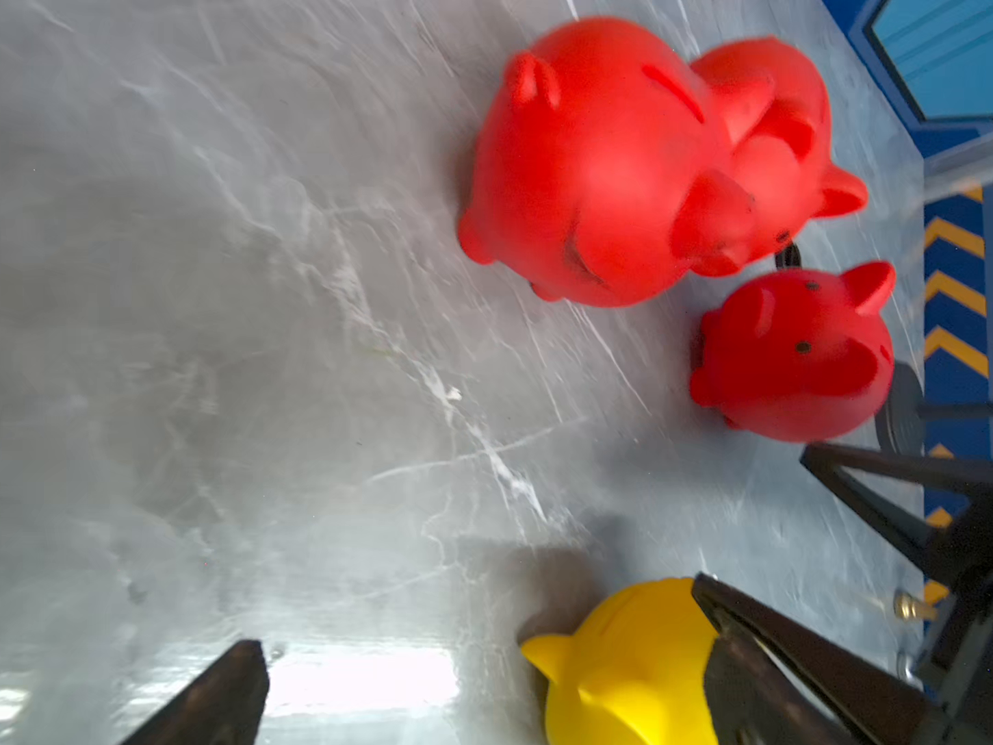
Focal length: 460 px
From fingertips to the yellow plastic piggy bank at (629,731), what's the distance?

12.0 cm

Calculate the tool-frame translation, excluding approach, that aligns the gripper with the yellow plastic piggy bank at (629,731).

5.4 cm right, then 9.8 cm down

